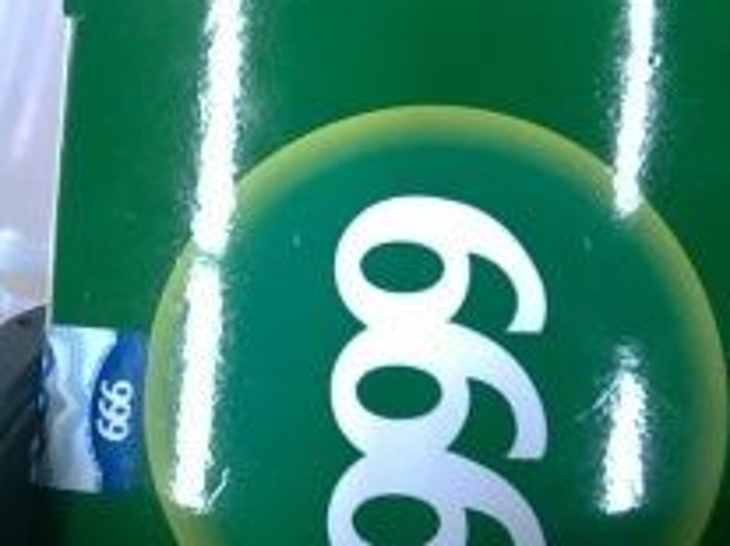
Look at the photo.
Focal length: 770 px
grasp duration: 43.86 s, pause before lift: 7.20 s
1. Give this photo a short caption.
Shiny green box with a 999 logo
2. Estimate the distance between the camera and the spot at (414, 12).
7.4 centimetres
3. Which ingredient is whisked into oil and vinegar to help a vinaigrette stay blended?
Mustard
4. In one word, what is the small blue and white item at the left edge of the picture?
Sticker
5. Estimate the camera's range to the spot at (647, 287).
7.4 centimetres
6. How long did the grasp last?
The grasp lasted 43.86 s.
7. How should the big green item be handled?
Grip it gently by its sides so the packaging doesn't get crushed.
